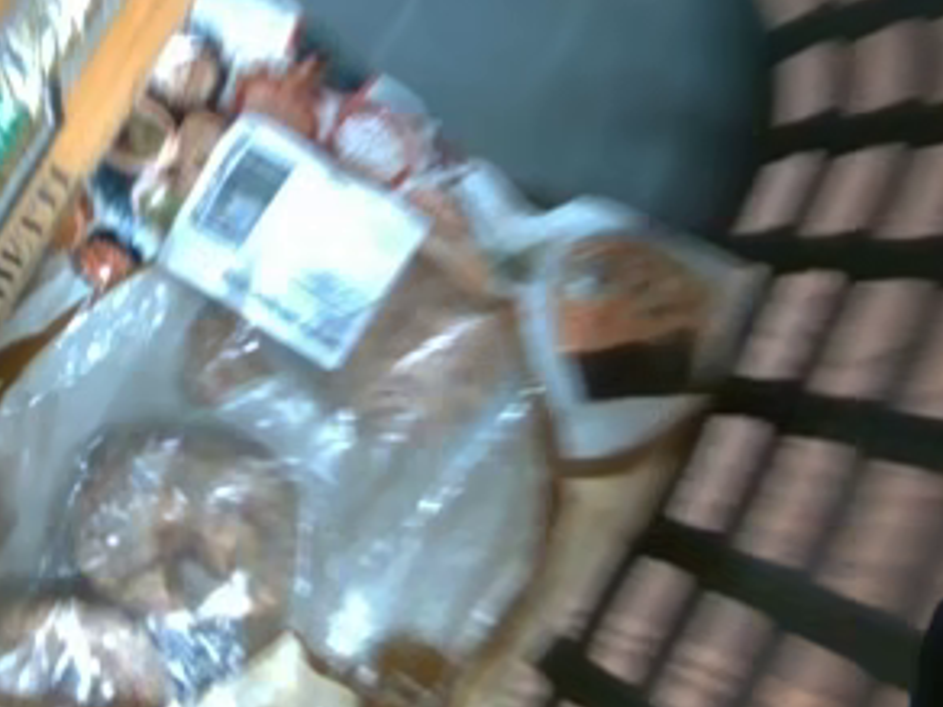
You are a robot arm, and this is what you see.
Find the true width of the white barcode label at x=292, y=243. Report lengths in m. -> 0.049
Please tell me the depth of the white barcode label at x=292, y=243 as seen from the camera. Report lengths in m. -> 0.236
